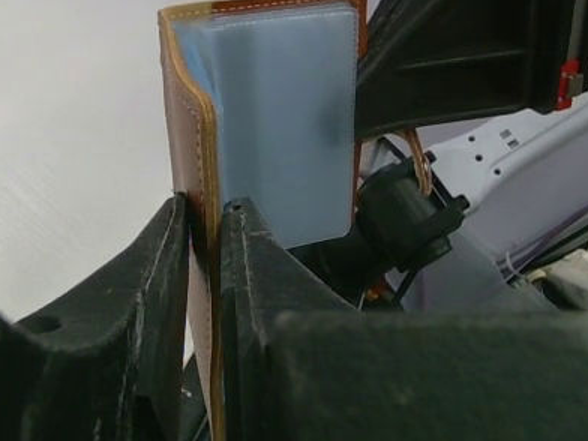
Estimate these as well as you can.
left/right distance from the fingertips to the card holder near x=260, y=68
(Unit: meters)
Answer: right 0.013
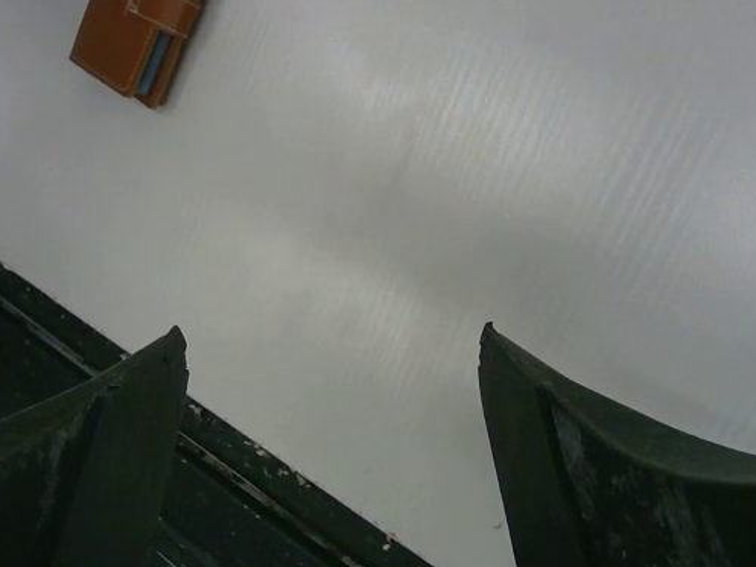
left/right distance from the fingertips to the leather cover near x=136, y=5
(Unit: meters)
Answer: left 0.111
